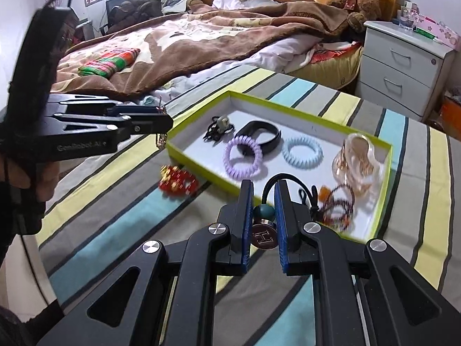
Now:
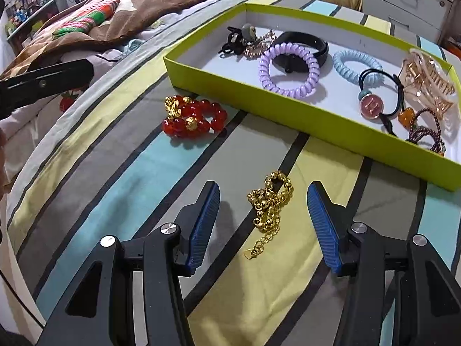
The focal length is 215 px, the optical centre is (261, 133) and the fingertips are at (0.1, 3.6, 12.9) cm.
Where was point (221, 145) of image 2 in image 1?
[191, 202]
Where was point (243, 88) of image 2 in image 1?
[206, 171]
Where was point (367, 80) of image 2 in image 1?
[303, 164]
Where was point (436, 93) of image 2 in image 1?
[352, 177]
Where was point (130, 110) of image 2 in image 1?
[140, 167]
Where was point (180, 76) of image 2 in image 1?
[172, 151]
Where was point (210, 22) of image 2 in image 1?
[200, 107]
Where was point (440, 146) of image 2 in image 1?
[349, 216]
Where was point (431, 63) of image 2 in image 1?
[365, 147]
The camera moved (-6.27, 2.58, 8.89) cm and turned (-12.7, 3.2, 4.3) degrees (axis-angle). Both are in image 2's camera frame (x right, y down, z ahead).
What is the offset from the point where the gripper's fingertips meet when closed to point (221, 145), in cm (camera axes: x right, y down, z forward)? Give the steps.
In image 1: (191, 202)
Lens distortion: too large to triangulate
Depth ≈ 15.5 cm
Right of the camera = (x - centre x) * depth / focal length = (221 - 261) * 15.5 / 215 = -2.9 cm
Down from the camera = (y - centre y) * depth / focal length = (145 - 133) * 15.5 / 215 = 0.9 cm
From the fingertips = (right, down, depth) - fingertips = (-2.9, 0.9, 15.5) - (0.1, 3.6, 12.9) = (-3.0, -2.7, 2.6) cm
Between the fingers? no
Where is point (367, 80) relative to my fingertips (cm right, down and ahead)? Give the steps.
In image 1: (303, 164)
Lens distortion: too large to triangulate
Depth ≈ 18.3 cm
Right of the camera ≈ 10.1 cm
Down from the camera ≈ -5.1 cm
From the fingertips = (right, down, depth) - fingertips = (10.1, -5.1, 18.3) - (0.1, 3.6, 12.9) = (10.0, -8.7, 5.4) cm
Between the fingers? no
